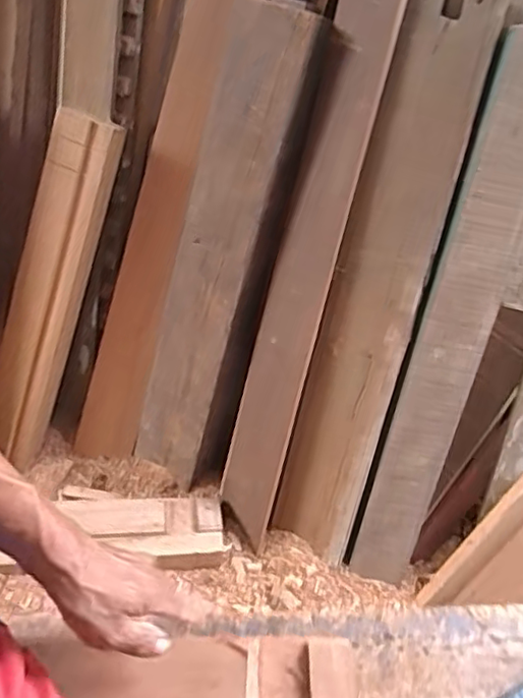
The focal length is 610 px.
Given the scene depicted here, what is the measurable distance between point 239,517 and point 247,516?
0.01 m

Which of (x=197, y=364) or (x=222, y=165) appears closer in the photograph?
(x=222, y=165)

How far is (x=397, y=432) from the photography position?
1.00m

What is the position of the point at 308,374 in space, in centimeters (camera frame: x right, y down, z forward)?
(7.9, 3.9, 100.2)

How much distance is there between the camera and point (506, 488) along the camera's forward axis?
107.8cm

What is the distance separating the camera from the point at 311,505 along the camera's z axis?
108.6 centimetres

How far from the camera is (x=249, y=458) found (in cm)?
110.9

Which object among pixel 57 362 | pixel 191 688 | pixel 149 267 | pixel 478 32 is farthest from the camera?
pixel 57 362

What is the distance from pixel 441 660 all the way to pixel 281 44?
2.507 ft

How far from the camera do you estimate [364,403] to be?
3.223 ft

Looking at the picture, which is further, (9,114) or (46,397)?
(46,397)

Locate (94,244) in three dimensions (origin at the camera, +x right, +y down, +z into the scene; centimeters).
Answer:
(-27.5, -17.6, 101.3)

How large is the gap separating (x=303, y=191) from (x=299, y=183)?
1.5cm

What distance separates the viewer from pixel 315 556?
1103 millimetres

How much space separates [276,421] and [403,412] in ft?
0.72

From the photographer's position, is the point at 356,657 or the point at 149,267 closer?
the point at 356,657

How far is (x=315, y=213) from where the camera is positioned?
920 millimetres

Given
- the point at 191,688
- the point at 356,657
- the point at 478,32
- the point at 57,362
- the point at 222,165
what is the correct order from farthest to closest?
the point at 57,362 → the point at 222,165 → the point at 478,32 → the point at 356,657 → the point at 191,688

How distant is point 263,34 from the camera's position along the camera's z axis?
0.79 m

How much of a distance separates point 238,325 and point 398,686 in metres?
0.60

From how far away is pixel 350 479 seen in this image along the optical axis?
3.437 ft

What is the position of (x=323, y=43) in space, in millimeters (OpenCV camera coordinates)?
(86, -429, 801)

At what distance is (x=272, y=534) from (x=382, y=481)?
0.22 meters
